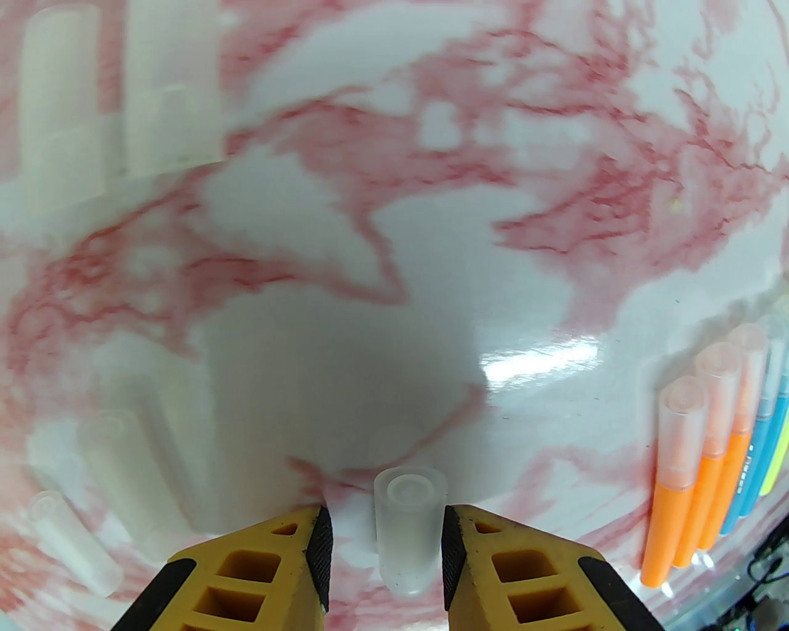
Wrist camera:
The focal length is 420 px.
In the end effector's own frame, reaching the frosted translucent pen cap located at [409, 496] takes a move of 1.1 cm to the right, 1.0 cm up and 0.4 cm back.
